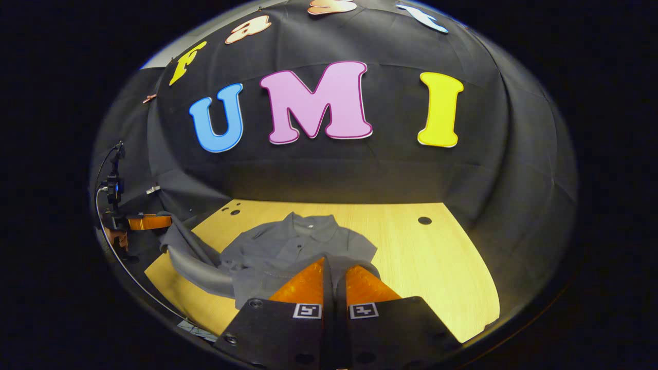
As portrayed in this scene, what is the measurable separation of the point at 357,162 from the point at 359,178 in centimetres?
7.4

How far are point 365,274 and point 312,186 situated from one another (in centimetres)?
57.3

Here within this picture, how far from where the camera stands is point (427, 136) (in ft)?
1.51

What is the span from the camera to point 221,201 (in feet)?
2.62

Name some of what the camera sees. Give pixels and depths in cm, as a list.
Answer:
- table (437, 262): 33.2 cm
- shirt (293, 246): 46.6 cm

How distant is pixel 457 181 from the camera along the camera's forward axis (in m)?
0.53

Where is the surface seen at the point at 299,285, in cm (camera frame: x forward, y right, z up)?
(9.4, -2.1, -7.6)

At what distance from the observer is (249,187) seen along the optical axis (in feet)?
2.38

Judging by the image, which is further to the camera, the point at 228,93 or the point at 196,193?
the point at 196,193

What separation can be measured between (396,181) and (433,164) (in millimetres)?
164

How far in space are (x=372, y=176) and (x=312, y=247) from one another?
0.35 meters

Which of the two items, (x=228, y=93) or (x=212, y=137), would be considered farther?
(x=212, y=137)

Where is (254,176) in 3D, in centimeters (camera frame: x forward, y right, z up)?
(67.4, -33.4, 6.4)

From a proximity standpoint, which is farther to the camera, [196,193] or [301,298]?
[196,193]

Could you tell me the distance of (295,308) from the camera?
0.06 metres

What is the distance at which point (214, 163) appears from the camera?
0.64 meters

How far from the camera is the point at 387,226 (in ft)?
1.74

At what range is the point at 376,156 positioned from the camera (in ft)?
1.78
